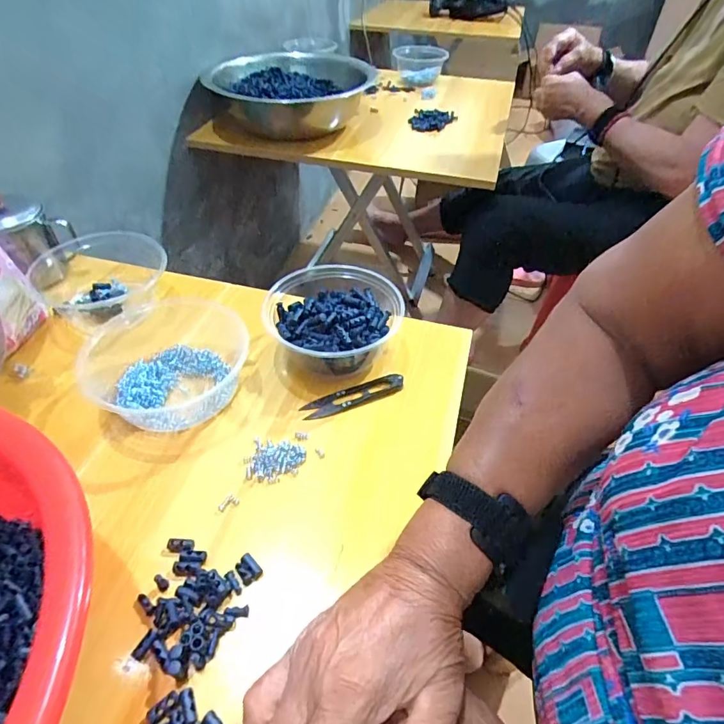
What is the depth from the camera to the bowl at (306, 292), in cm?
47.0
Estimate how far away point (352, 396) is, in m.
0.445
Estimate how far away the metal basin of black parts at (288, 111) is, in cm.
93.2
